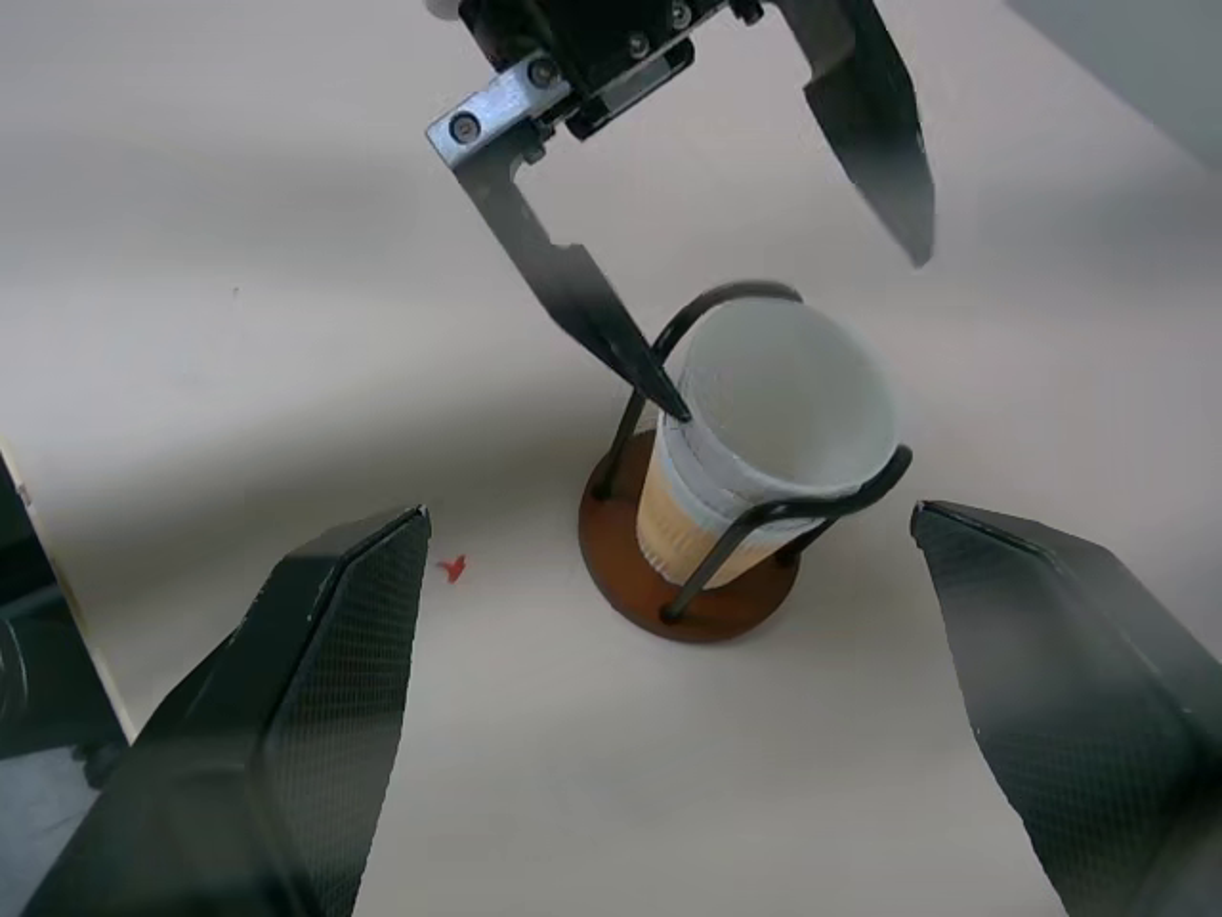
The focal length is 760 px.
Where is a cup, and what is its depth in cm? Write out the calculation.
Pixel: (812, 371)
Edges: (694, 332), (781, 498)
Apparent size = sqrt((781 - 694)^2 + (498 - 332)^2) = 187 px
True size: about 6.2 cm
Distance from the camera = focal length * true size / apparent size = 760 * 6.2 / 187 = 25.2 cm
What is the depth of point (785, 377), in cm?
25.4
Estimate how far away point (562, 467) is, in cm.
35.0
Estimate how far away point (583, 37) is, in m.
0.152
